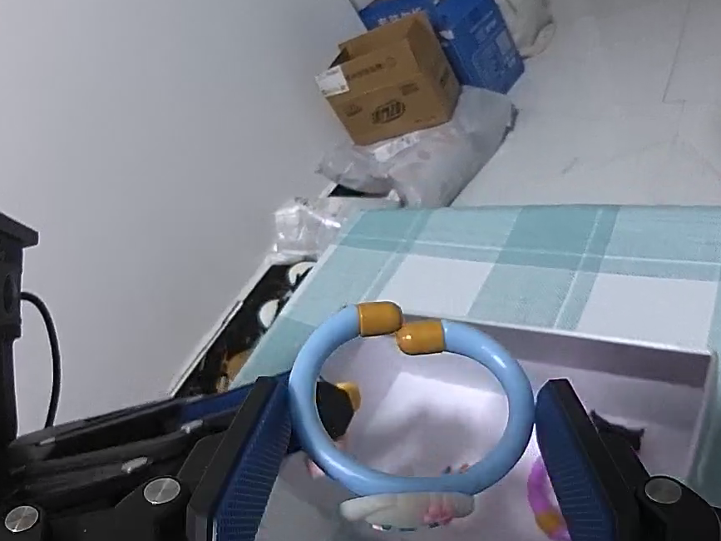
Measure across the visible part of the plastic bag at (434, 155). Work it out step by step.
True size: about 41.0 cm
Endpoints: (360, 190), (513, 120)
Size in pixels = sqrt((513 - 360)^2 + (190 - 120)^2) = 168 px
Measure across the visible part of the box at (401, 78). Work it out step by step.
True size: about 28.8 cm
Endpoints: (334, 110), (446, 57)
Size in pixels = sqrt((446 - 334)^2 + (110 - 57)^2) = 124 px
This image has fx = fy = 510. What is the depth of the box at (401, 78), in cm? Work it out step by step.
Depth = focal length * true size / size in pixels = 510 * 28.8 / 124 = 118.5 cm
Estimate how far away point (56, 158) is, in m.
0.777
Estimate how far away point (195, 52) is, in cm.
96.6
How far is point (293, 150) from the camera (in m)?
1.188
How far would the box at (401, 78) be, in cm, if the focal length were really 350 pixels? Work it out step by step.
Depth = focal length * true size / size in pixels = 350 * 28.8 / 124 = 81.3 cm
